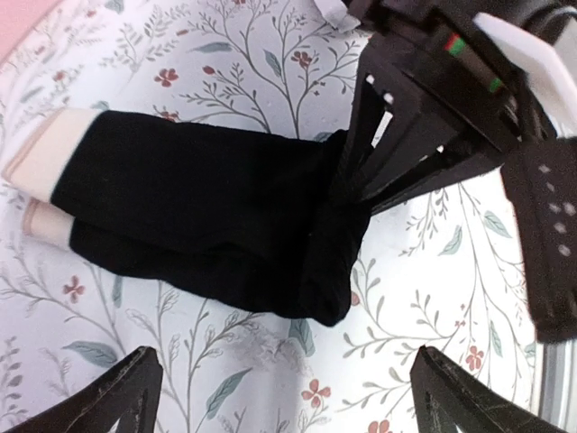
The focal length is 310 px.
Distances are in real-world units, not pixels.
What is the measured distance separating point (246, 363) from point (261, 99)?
15.4 centimetres

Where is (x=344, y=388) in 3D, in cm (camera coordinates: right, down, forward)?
(3.1, 9.2, 14.1)

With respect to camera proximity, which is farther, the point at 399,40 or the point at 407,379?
the point at 407,379

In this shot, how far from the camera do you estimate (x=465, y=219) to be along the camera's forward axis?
0.593 ft

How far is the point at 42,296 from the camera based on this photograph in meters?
0.132

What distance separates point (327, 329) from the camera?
15.0cm

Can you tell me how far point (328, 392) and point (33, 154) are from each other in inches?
7.94

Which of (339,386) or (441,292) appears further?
(441,292)

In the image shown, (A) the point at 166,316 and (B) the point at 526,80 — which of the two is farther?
(A) the point at 166,316

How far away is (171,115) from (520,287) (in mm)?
264

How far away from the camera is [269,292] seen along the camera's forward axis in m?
0.144

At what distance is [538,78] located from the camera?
0.219 ft

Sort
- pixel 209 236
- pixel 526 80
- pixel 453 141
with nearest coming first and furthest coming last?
pixel 526 80 → pixel 453 141 → pixel 209 236

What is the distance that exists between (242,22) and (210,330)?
218 millimetres

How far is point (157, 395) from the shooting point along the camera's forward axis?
88 mm

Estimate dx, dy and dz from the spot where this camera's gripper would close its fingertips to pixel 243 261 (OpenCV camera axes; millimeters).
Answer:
(-20, -29, 48)

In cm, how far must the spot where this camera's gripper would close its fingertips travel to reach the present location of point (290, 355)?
5.3

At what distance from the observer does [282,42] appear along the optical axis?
0.206 metres

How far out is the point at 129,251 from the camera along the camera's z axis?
0.135m

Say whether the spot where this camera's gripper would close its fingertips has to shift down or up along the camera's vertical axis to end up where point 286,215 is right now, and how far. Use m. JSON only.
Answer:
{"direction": "up", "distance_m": 0.050}

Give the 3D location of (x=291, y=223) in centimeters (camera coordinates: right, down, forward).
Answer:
(0.3, 0.5, 14.9)

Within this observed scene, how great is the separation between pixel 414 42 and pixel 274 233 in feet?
0.329

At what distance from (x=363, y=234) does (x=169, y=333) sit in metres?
0.110

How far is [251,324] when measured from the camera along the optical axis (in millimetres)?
146

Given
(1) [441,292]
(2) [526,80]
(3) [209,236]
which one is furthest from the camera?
(1) [441,292]

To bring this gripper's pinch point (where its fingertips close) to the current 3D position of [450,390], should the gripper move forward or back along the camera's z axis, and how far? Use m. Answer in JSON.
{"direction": "back", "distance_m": 0.027}

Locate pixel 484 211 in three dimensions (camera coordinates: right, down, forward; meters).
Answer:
(0.139, 0.000, 0.185)
